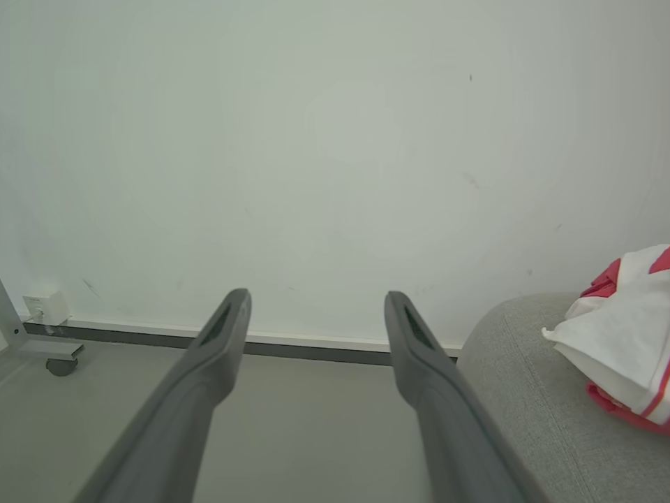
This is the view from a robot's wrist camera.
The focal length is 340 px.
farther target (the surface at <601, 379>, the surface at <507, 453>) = surface at <601, 379>
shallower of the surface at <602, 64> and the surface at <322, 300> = surface at <602, 64>
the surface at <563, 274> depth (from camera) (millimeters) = 650
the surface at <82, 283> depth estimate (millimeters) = 838
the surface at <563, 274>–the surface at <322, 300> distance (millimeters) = 472
